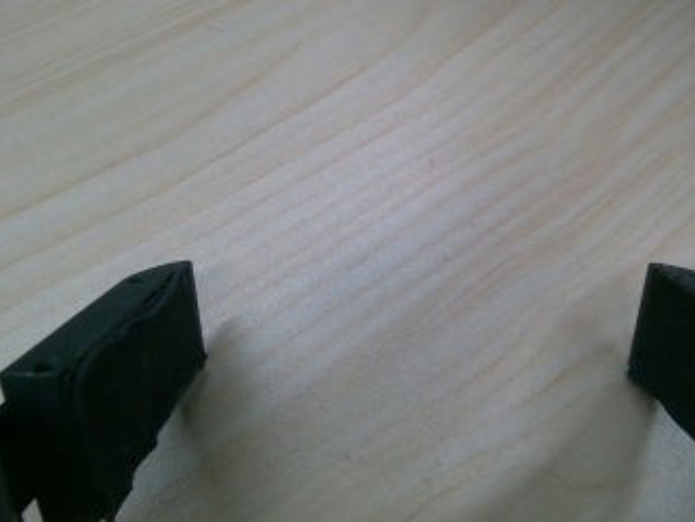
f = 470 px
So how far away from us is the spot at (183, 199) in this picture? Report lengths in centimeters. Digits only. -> 11.9
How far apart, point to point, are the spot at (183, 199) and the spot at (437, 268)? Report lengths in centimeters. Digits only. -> 6.4
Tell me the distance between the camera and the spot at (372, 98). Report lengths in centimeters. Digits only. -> 13.1
